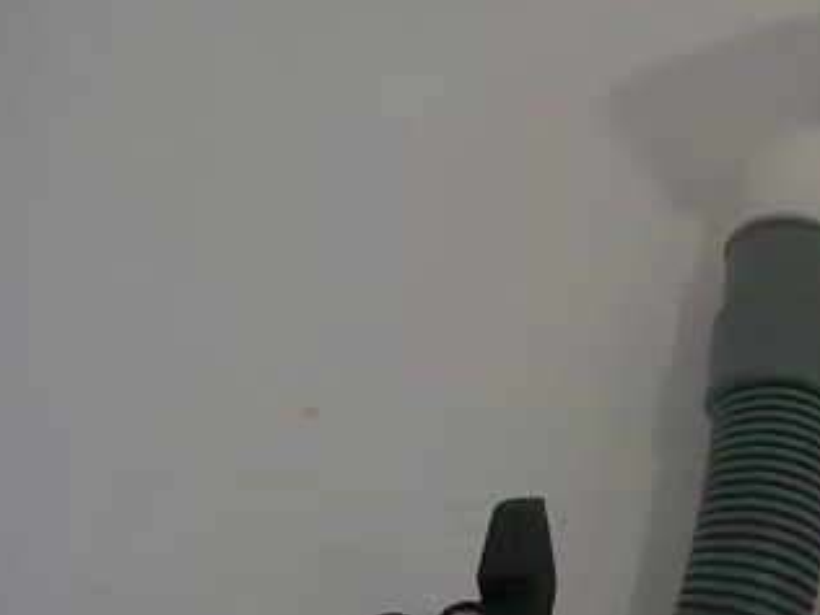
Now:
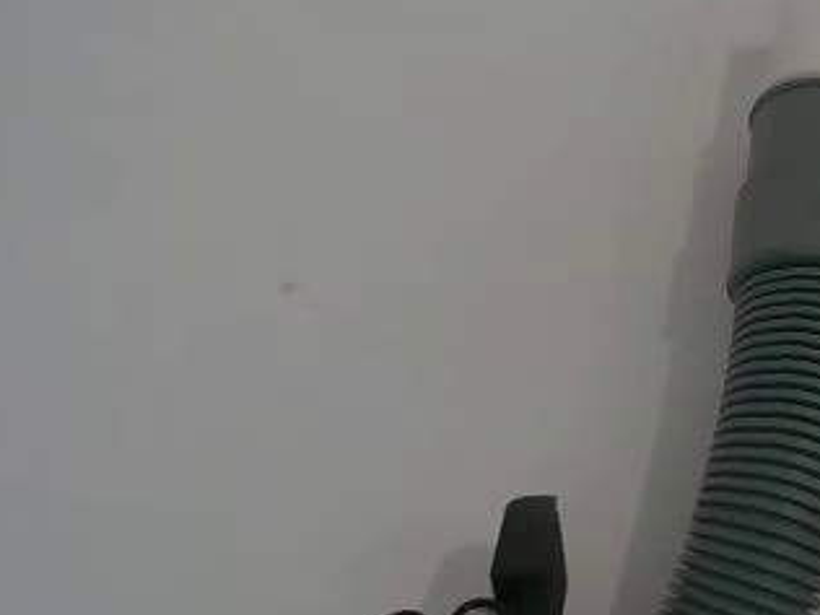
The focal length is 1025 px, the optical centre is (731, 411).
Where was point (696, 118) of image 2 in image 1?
[678, 256]
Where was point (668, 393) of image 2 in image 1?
[652, 505]
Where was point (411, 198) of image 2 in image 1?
[421, 336]
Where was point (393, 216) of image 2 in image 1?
[404, 352]
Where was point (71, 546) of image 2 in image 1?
out of view
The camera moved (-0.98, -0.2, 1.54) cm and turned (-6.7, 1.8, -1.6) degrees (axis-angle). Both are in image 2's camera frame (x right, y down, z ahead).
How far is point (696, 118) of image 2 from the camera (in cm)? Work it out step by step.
Same point in image 1: (678, 256)
Lens distortion: small
With the camera's turn undone = (678, 256) rotated by (6.7, -1.8, 1.6) degrees = (650, 128)
Parallax in x = 650 - 696 = -46 px
Pixels from centre = 650 - 731 = -81 px
Depth = (focal length × move right - pixels from centre × move ahead) / parallax = (1025 × (-0.98) - (-81) × 1.54) / (-46) = (-1004.5 - (-124.74)) / (-46) = -879.76 / (-46) = 19.1 cm
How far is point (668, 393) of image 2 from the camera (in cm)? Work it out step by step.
Same point in image 1: (652, 505)
Lens distortion: small
With the camera's turn undone = (652, 505) rotated by (6.7, -1.8, 1.6) degrees = (619, 382)
Parallax in x = 619 - 668 = -49 px
Pixels from centre = 619 - 731 = -112 px
Depth = (focal length × move right - pixels from centre × move ahead) / parallax = (1025 × (-0.98) - (-112) × 1.54) / (-49) = (-1004.5 - (-172.48)) / (-49) = -832.02 / (-49) = 17.0 cm
